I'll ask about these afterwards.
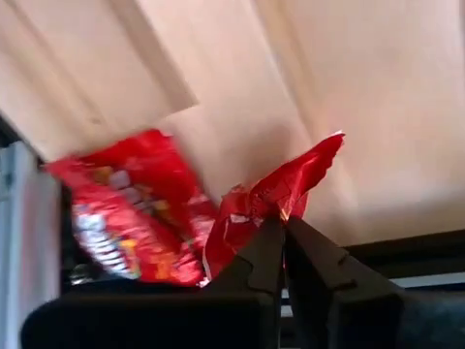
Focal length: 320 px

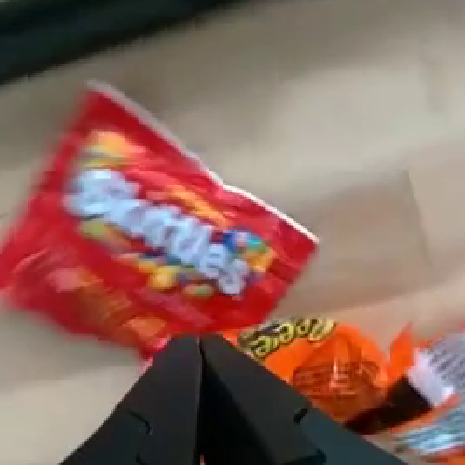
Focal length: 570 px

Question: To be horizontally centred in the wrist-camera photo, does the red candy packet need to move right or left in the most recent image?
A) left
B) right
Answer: B

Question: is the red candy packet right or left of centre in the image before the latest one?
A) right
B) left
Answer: B

